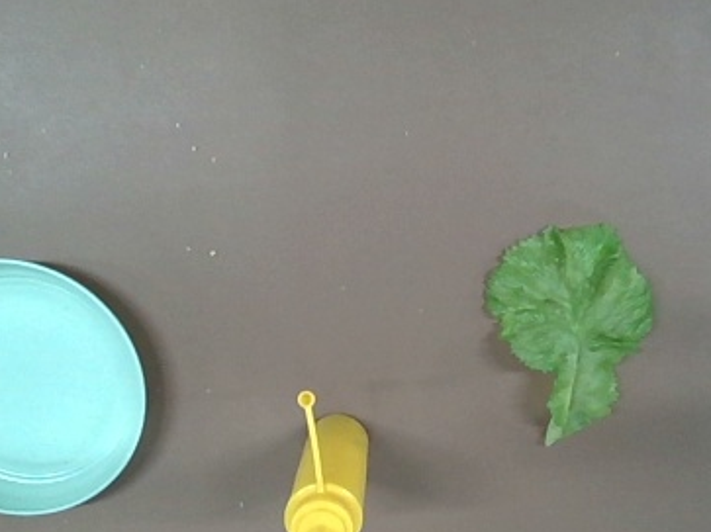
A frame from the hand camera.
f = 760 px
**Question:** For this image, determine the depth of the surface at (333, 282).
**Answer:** 57.7 cm

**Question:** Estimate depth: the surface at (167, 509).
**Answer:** 60.8 cm

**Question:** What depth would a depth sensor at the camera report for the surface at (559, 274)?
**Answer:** 55.9 cm

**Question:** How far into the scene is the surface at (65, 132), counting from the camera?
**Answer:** 57.4 cm

